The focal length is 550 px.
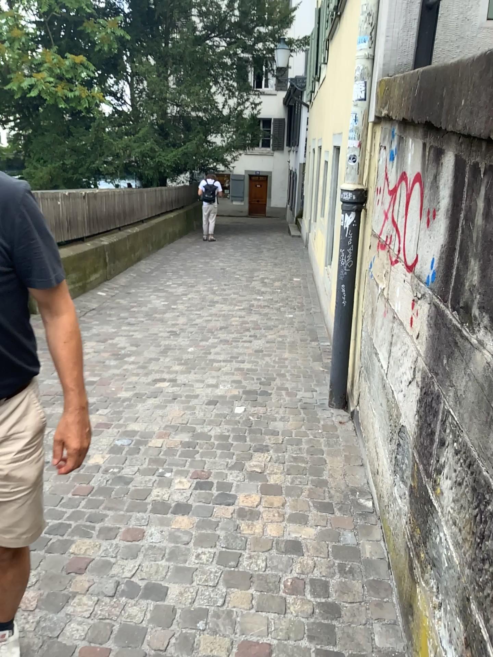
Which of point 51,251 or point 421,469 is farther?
point 421,469

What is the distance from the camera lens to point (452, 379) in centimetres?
133

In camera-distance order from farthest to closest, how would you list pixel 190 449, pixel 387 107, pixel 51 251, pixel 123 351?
pixel 123 351 → pixel 190 449 → pixel 387 107 → pixel 51 251

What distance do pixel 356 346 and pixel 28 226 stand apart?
2.20 metres

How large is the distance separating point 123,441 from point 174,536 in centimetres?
93

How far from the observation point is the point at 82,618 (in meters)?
1.77

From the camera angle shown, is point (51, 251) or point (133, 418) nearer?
point (51, 251)

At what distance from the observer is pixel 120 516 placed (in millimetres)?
2316

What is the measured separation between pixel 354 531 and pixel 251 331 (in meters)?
2.86

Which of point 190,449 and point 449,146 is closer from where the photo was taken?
point 449,146

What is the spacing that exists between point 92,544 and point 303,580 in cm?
83

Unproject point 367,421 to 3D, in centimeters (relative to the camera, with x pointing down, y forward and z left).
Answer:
(50, 272, -61)

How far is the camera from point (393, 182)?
7.15ft

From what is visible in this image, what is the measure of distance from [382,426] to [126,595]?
124 cm

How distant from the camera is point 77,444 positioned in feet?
4.47

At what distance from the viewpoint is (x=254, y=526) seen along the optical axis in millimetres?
2264

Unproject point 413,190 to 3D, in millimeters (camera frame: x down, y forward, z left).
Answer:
(-448, 1865, -573)

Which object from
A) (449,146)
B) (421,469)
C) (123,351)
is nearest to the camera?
(449,146)

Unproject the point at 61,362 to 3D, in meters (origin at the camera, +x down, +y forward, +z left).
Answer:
(0.10, 1.34, 0.45)

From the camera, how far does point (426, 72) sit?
1.55 m

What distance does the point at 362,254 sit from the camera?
3002 mm

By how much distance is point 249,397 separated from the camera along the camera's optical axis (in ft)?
11.8

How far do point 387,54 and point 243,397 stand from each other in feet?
7.07
